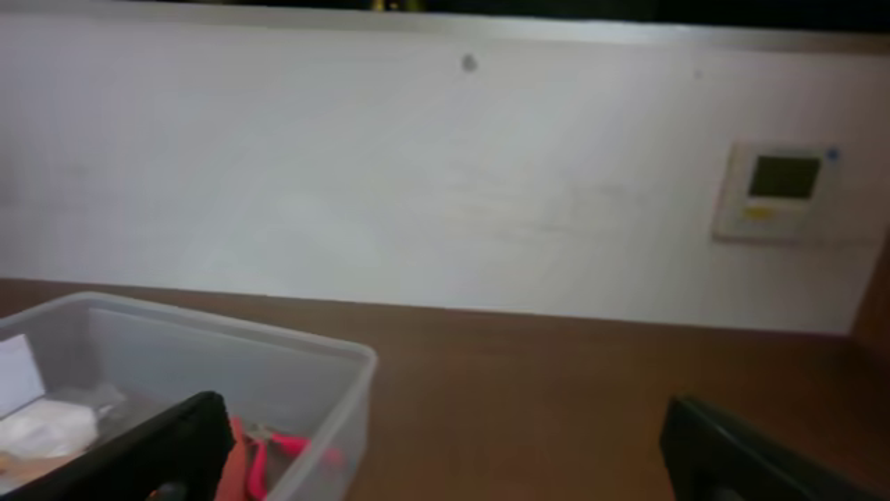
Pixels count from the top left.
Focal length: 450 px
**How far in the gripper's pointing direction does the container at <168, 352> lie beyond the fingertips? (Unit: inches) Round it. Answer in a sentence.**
The along-axis distance from the fingertips to the container at <168, 352> works out to 10 in.

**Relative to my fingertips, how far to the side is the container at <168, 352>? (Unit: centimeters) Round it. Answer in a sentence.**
Lining my fingers up with the container at <168, 352> takes a sideways move of 25 cm left.

